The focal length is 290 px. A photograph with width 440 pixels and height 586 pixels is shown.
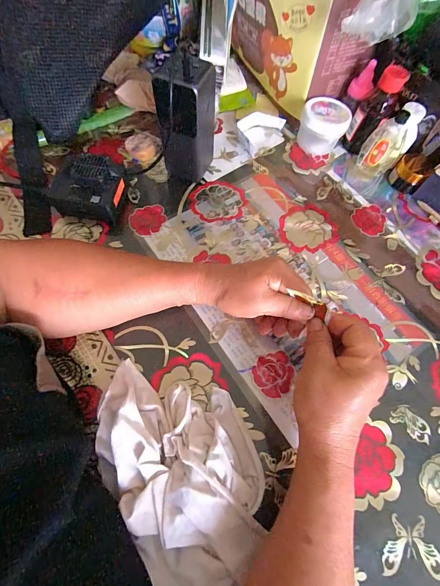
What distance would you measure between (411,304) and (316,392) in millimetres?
201

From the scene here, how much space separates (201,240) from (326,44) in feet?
0.950

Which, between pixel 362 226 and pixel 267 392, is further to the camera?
pixel 362 226

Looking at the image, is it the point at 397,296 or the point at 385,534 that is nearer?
the point at 385,534

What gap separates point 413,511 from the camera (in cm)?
25.8

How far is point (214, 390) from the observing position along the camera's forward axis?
0.289 meters

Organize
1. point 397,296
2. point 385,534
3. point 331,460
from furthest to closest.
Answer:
point 397,296 > point 385,534 > point 331,460

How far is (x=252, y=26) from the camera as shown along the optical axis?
0.402 m

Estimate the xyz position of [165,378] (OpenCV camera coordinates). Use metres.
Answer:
(-0.056, 0.089, 0.295)

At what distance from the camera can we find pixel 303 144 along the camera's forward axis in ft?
1.415

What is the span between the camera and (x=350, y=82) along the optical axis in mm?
408

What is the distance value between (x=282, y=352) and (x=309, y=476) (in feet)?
0.403

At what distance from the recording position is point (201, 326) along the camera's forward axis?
319 millimetres

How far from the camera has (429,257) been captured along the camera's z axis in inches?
14.51

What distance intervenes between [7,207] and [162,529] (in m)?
0.405

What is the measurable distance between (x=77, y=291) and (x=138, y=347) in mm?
87

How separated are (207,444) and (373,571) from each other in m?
0.173

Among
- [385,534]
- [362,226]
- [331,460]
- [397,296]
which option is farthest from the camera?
[362,226]

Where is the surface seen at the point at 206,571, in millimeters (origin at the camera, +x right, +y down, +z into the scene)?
(-11, 224, 230)

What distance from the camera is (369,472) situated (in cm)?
26.9

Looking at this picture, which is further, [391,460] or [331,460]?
[391,460]

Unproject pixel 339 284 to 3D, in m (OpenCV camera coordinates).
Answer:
(0.146, -0.010, 0.348)

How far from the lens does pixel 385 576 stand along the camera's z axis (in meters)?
0.238
